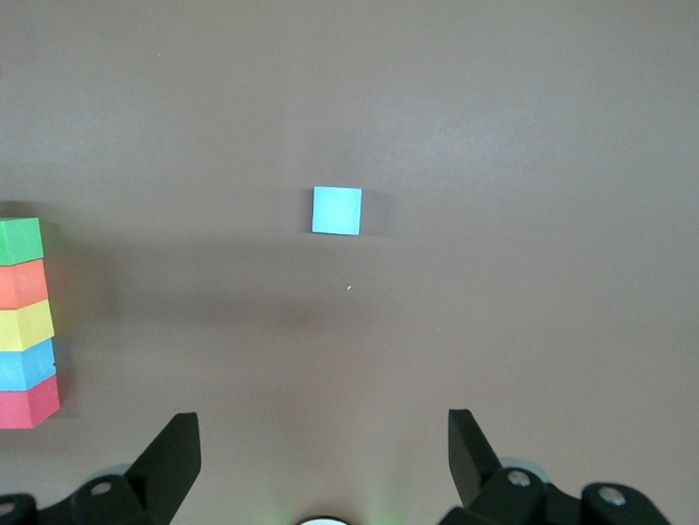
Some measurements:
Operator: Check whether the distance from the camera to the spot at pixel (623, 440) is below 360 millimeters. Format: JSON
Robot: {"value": false}
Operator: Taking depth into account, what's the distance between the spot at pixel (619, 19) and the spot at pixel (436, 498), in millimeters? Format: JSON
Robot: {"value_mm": 740}
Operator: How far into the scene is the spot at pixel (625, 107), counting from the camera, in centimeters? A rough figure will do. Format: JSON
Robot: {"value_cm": 56}
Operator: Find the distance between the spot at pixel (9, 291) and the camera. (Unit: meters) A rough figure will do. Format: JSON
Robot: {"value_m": 0.57}
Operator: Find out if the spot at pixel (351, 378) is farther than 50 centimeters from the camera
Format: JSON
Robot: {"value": true}
